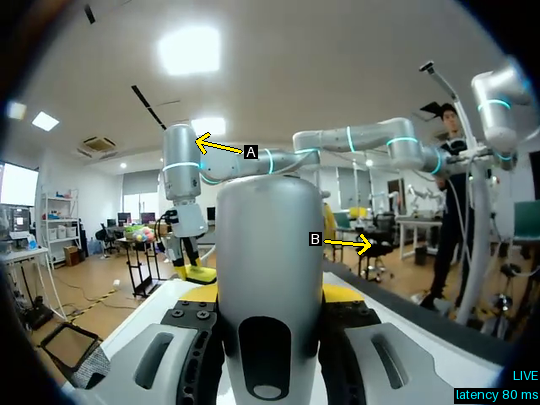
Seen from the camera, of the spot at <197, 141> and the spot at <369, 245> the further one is the spot at <369, 245>.
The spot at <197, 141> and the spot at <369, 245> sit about 240.5 cm from each other.
